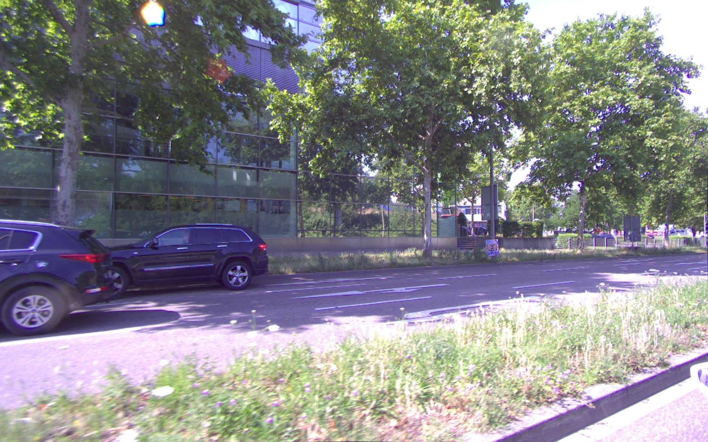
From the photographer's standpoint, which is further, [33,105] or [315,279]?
[33,105]

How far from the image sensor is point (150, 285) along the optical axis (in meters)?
10.2

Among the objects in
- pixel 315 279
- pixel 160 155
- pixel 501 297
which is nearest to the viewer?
pixel 501 297

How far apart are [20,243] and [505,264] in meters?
16.6

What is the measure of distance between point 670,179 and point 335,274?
34.6m

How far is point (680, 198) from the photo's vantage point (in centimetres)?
3593

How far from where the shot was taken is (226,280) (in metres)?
9.71

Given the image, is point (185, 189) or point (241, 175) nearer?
point (185, 189)

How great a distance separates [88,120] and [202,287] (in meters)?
11.7

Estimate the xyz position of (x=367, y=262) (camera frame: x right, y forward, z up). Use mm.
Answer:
(445, 15017, -1553)

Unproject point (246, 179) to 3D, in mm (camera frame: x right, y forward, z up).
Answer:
(-9998, 32941, 3889)

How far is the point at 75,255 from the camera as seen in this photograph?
18.4 feet

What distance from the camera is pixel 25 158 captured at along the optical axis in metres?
22.1

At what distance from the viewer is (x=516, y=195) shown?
92.8 feet

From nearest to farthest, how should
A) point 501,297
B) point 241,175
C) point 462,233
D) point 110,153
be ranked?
point 501,297
point 110,153
point 241,175
point 462,233

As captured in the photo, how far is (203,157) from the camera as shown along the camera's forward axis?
15.0m

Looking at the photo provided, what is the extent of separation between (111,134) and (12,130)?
6.40m

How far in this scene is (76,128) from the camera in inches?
445

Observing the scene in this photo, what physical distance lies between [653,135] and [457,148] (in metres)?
12.9

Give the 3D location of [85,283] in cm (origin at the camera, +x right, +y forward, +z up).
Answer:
(-425, 569, -91)

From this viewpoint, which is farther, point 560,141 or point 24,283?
point 560,141

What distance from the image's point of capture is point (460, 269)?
14531 millimetres

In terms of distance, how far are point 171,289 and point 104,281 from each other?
3493 millimetres
